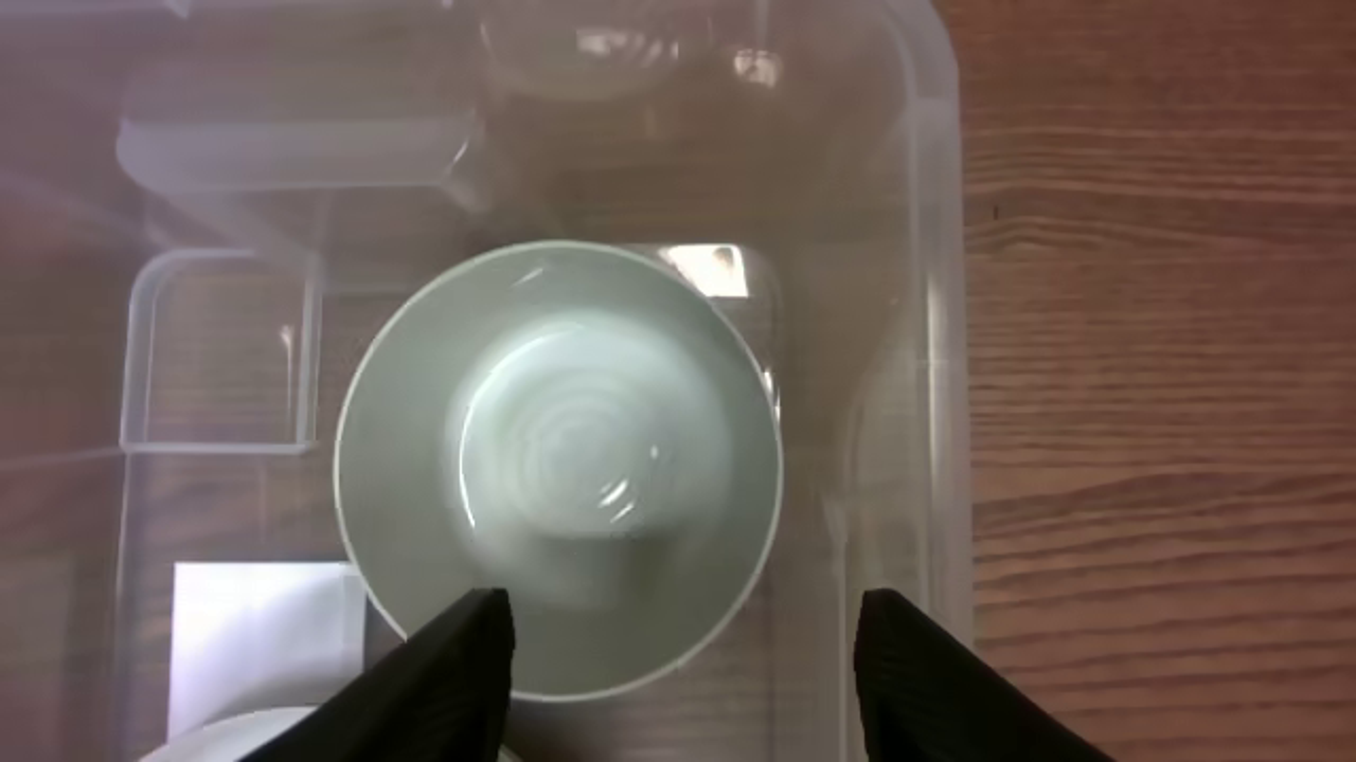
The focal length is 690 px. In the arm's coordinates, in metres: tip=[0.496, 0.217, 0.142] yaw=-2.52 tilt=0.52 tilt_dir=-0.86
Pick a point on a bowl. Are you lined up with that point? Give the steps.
Bowl: at (604, 490)
Where the gripper would land: (693, 515)
Gap right in the image ≈ -0.029 m
Gap up in the image ≈ 0.009 m
Image right, in the arm's axes = (cos(yaw), sin(yaw)) = (cos(-2.52), sin(-2.52)) = (-0.813, -0.582)
Image up, in the arm's axes = (-sin(yaw), cos(yaw)) = (0.582, -0.813)
Move = gap right × image right + gap up × image up = -0.029 × (-0.813, -0.582) + 0.009 × (0.582, -0.813) = (0.029, 0.010) m
Target = tip + move = (0.496, 0.217) + (0.029, 0.010) = (0.525, 0.227) m
Distance to move = √(0.029² + 0.010²) = 0.031 m
Lined up (within 0.02 m)? 0.031 ≥ 0.02, so no
